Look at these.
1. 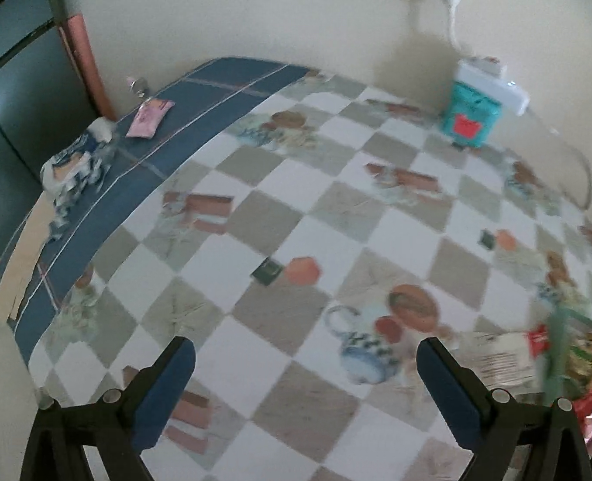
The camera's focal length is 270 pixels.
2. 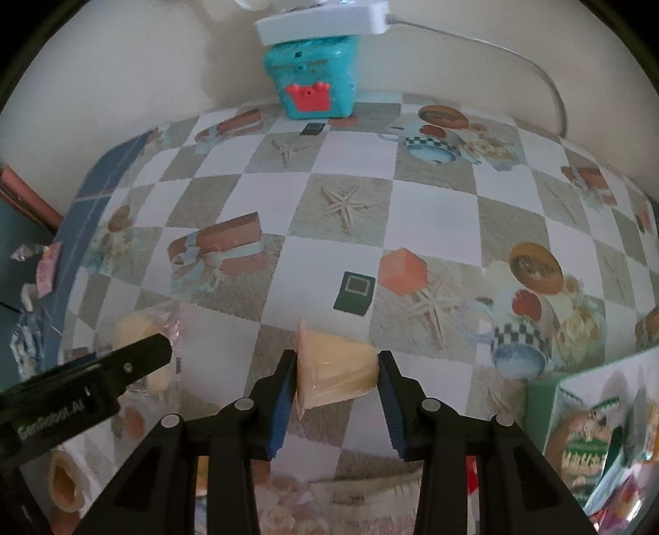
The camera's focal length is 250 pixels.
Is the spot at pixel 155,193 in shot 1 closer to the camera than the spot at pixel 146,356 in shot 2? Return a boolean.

false

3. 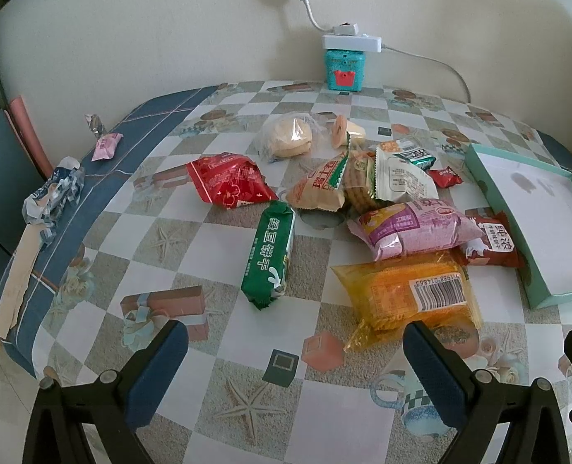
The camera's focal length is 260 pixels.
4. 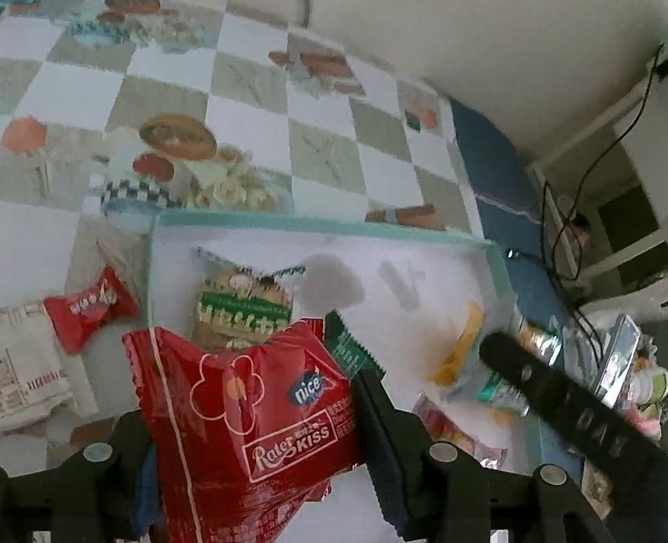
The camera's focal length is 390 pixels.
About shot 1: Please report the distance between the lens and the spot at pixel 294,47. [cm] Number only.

45.4

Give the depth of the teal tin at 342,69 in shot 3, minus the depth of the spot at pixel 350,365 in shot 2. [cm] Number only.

31.4

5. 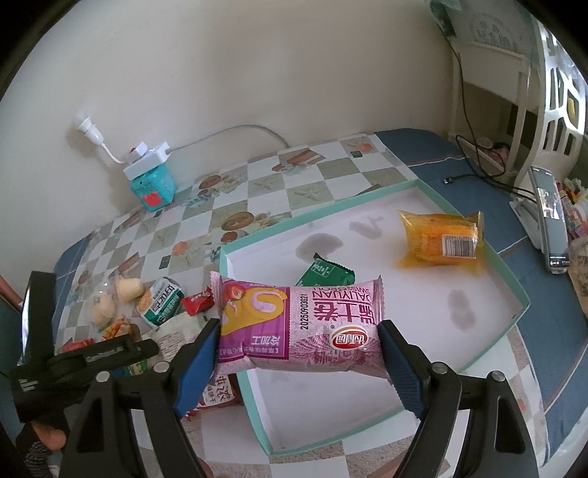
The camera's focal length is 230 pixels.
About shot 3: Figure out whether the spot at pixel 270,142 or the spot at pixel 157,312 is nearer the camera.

spot at pixel 157,312

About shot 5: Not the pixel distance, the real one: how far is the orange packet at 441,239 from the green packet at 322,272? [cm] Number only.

12.9

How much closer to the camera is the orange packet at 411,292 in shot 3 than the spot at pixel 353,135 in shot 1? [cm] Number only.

19.7

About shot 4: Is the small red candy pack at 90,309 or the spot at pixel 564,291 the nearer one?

small red candy pack at 90,309

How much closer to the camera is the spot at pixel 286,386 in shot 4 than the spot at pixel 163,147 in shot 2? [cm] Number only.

15.9

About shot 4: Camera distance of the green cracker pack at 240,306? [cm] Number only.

18.6

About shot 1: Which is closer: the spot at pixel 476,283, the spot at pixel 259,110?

spot at pixel 476,283

